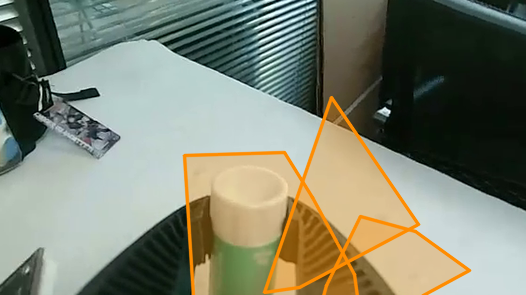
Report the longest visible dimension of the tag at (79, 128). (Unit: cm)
Approximately 9.7 cm.
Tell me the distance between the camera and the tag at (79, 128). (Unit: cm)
Roughly 55.6 cm from the viewpoint.
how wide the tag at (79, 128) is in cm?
My estimate is 3.9 cm.
